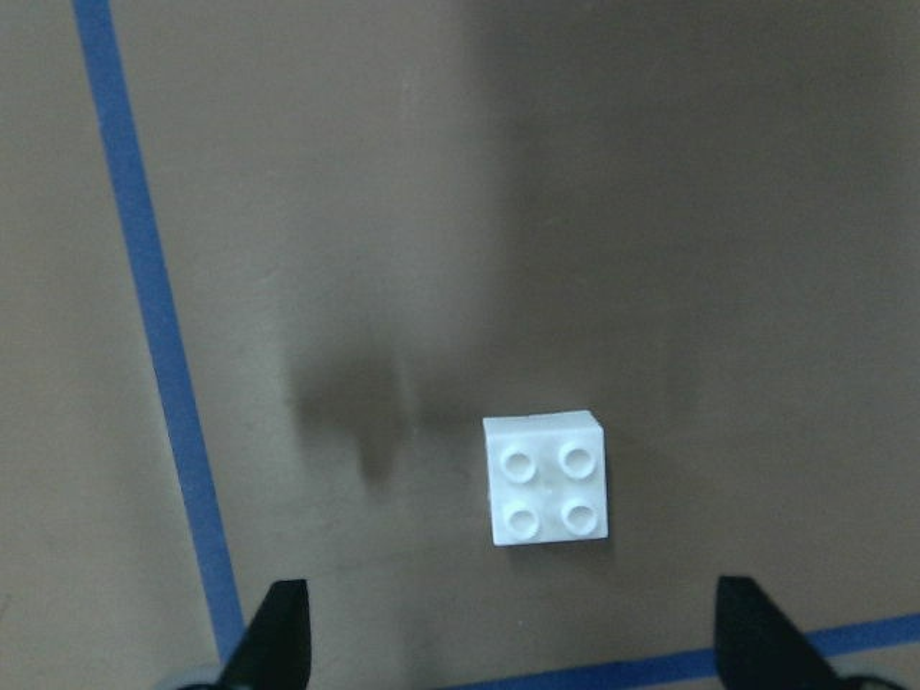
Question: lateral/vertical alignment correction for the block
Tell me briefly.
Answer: Correction is 0.010 meters to the right and 0.022 meters up.

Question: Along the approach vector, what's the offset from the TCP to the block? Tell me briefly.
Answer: 0.016 meters ahead.

